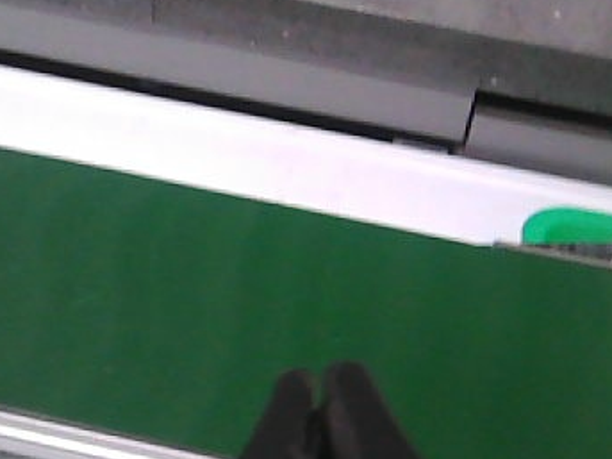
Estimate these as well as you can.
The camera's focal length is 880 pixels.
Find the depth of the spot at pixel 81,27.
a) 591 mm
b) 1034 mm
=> a
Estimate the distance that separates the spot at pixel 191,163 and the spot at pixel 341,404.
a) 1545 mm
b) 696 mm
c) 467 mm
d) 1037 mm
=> c
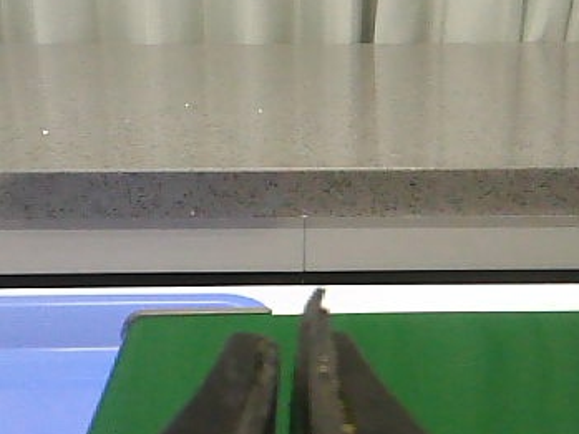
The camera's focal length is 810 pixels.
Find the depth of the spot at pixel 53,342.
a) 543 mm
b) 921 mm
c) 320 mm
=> a
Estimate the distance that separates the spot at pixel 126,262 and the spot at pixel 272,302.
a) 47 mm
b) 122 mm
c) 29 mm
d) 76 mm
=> b
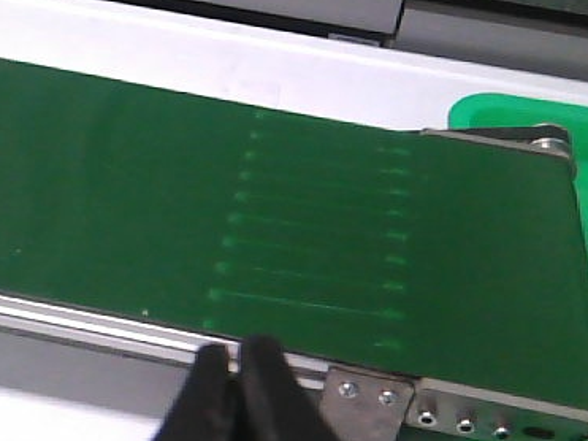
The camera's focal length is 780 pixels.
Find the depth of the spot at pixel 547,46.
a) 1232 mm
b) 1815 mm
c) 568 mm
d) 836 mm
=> c
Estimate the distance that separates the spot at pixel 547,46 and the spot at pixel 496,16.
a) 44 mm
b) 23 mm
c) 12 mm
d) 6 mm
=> a
